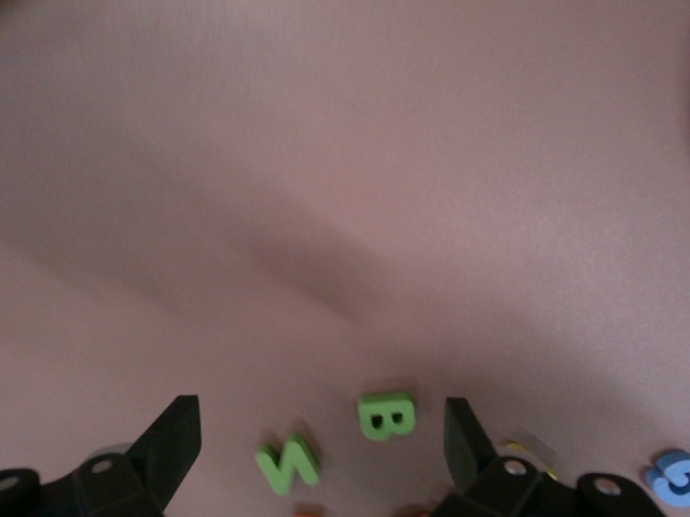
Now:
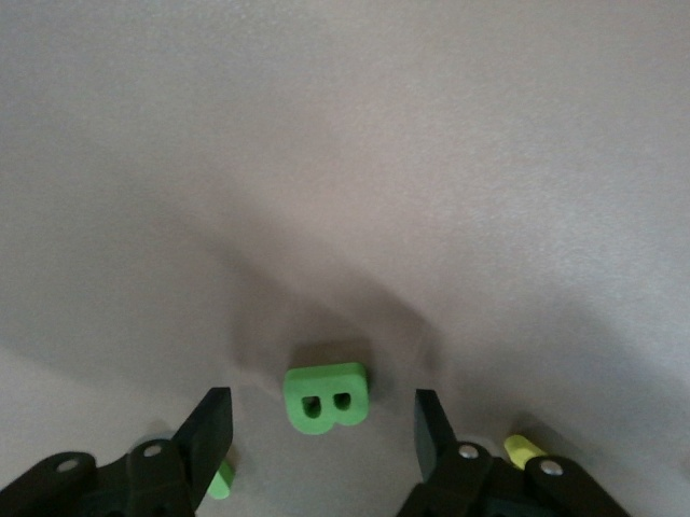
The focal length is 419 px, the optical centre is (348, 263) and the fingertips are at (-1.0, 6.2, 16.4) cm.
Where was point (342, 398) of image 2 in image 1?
[397, 416]
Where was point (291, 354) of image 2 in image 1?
[362, 386]
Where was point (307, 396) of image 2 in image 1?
[374, 415]
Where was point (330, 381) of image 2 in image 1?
[389, 405]
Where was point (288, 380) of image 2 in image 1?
[360, 404]
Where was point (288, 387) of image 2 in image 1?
[361, 408]
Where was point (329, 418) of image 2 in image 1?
[389, 429]
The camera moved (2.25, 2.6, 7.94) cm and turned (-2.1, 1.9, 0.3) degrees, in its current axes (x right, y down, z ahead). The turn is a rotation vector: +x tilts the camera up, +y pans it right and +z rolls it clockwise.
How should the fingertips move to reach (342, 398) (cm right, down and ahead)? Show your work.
Match in image 1: (397, 416)
Lens distortion: small
With the camera's turn undone = (397, 416) rotated by (2.1, -1.9, -0.3) degrees = (383, 398)
Disparity in x = 383 - 342 = 41 px
Pixels from centre = 383 - 348 = 35 px
Depth = (focal length * move right - pixels from centre * move ahead) / disparity = (419 * 2.25 - 35 * 7.94) / 41 = (942.75 - 277.9) / 41 = 664.85 / 41 = 16.2 cm
Right of the camera = (x - centre x) * depth / focal length = (342 - 348) * 16.2 / 419 = -0.2 cm
Down from the camera = (y - centre y) * depth / focal length = (398 - 263) * 16.2 / 419 = 5.2 cm
From the fingertips = (right, down, depth) - fingertips = (-0.2, 5.2, 16.2) - (-1.0, 6.2, 16.4) = (0.8, -1.0, -0.2) cm
Between the fingers? yes
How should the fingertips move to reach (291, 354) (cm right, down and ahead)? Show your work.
Match in image 1: (362, 386)
Lens distortion: small
With the camera's turn undone = (362, 386) rotated by (2.1, -1.9, -0.3) degrees = (349, 369)
Disparity in x = 349 - 291 = 58 px
Pixels from centre = 349 - 348 = 1 px
Depth = (focal length * move right - pixels from centre * move ahead) / disparity = (419 * 2.25 - 1 * 7.94) / 58 = (942.75 - 7.94) / 58 = 934.81 / 58 = 16.1 cm
Right of the camera = (x - centre x) * depth / focal length = (291 - 348) * 16.1 / 419 = -2.2 cm
Down from the camera = (y - centre y) * depth / focal length = (354 - 263) * 16.1 / 419 = 3.5 cm
From the fingertips = (right, down, depth) - fingertips = (-2.2, 3.5, 16.1) - (-1.0, 6.2, 16.4) = (-1.2, -2.7, -0.3) cm
Between the fingers? no
